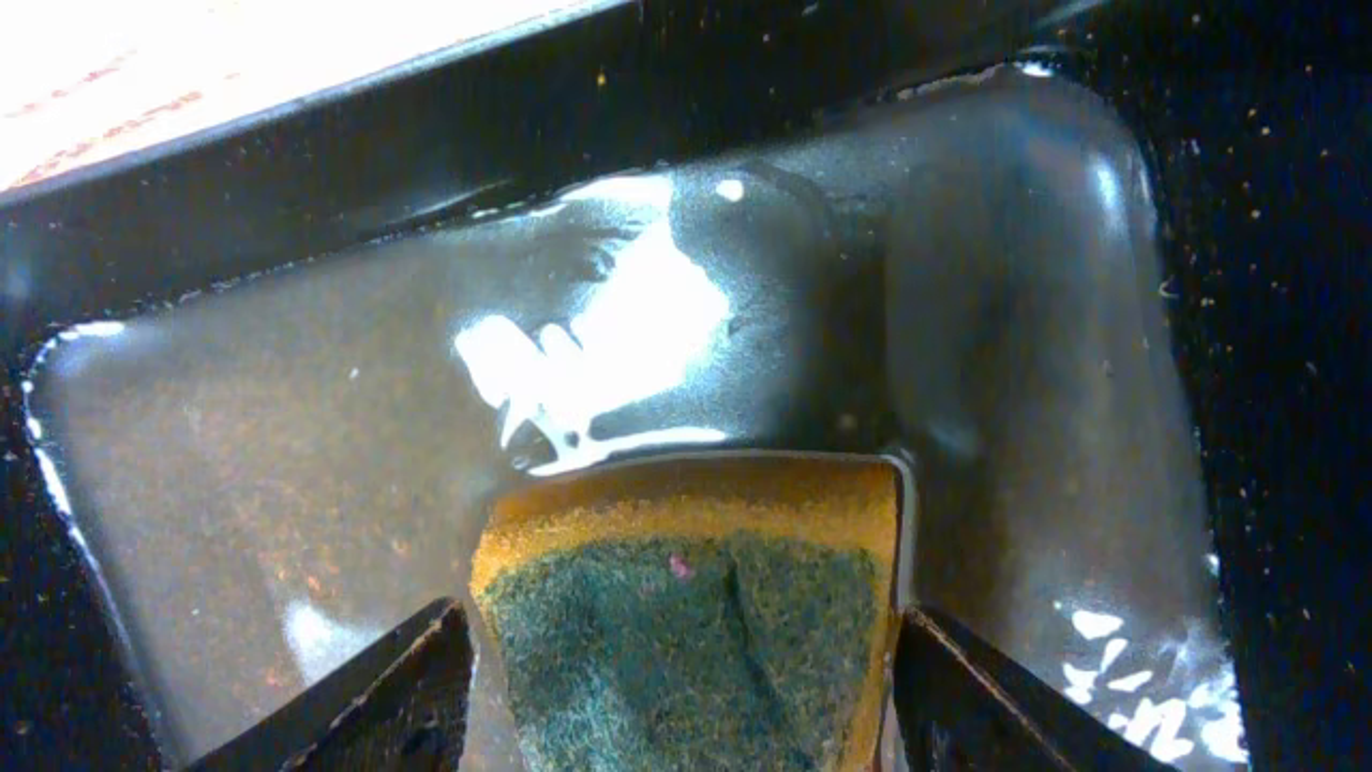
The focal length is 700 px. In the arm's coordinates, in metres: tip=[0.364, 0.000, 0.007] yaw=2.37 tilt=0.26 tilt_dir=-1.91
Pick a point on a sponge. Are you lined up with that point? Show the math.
Sponge: pixel (682, 577)
Spot straight below the gripper: (678, 638)
Error right in the image ≈ 0.002 m
Error up in the image ≈ 0.013 m
Image right, in the arm's axes = (cos(yaw), sin(yaw)) = (cos(2.37), sin(2.37)) = (-0.717, 0.697)
Image up, in the arm's axes = (-sin(yaw), cos(yaw)) = (-0.697, -0.717)
Move = error right * image right + error up * image up = 0.002 * (-0.717, 0.697) + 0.013 * (-0.697, -0.717) = (-0.010, -0.008) m
Target = tip + move = (0.364, 0.000) + (-0.010, -0.008) = (0.354, -0.008) m
Length of the move = sqrt((-0.010)^2 + (-0.008)^2) = 0.013 m
Lined up (within 0.02 m)? 0.013 < 0.02, so yes
